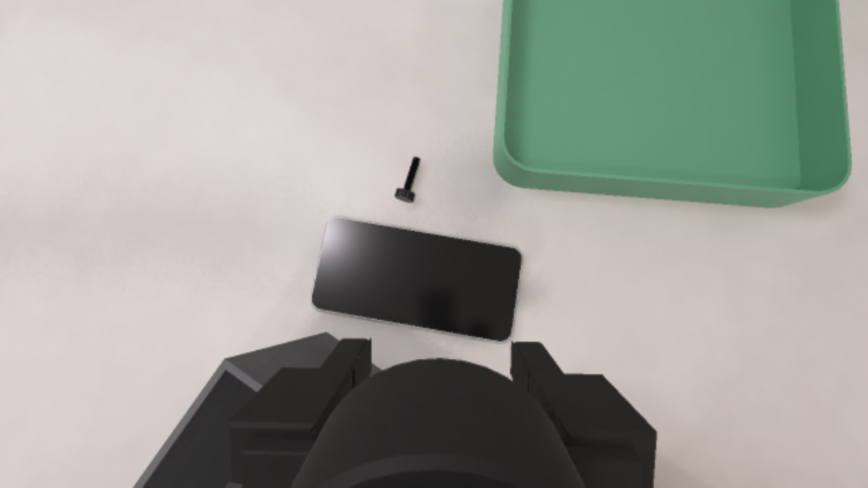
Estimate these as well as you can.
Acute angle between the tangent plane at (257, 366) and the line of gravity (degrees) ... 0
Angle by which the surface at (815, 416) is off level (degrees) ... 0
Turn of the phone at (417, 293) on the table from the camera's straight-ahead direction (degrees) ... 77
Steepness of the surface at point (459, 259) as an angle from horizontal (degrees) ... 0
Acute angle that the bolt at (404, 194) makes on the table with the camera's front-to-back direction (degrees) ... 20
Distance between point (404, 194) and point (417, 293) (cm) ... 7
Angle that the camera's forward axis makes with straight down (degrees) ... 9
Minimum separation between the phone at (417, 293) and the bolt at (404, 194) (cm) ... 2
